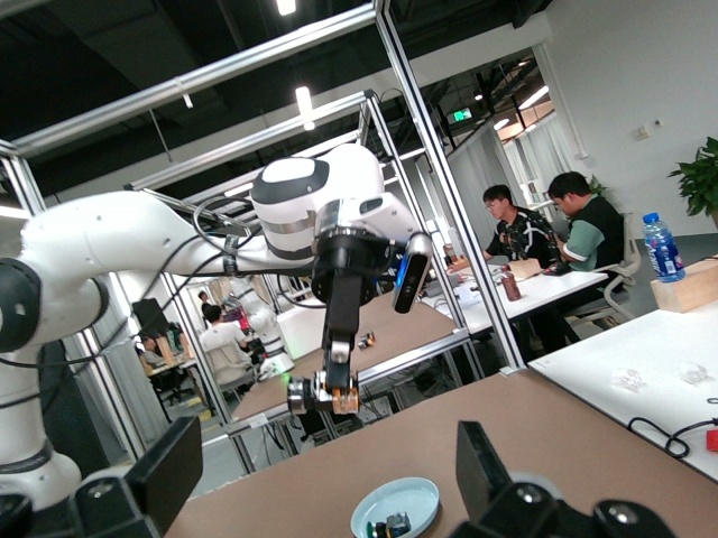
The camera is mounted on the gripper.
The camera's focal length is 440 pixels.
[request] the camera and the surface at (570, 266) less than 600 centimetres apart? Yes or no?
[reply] yes
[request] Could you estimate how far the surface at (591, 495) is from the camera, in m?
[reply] 0.718 metres
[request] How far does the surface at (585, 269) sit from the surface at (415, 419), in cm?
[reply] 198.7 centimetres
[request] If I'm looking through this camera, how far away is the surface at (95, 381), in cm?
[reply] 124.7 centimetres
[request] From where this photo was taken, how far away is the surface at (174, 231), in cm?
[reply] 58.9 centimetres
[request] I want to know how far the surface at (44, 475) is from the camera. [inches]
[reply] 26.7 inches
